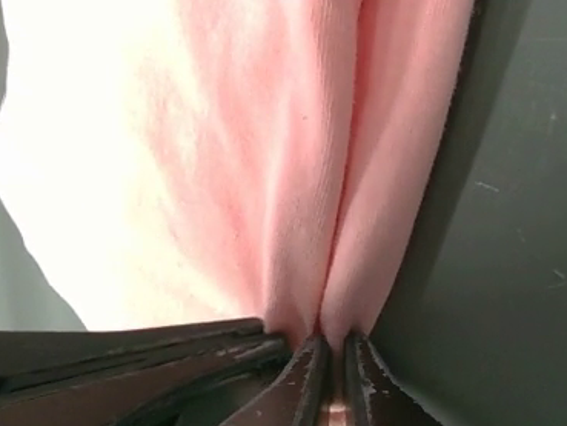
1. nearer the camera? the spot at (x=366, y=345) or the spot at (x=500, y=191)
spot at (x=500, y=191)
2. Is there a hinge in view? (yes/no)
No.
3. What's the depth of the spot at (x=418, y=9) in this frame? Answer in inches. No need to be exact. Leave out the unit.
4
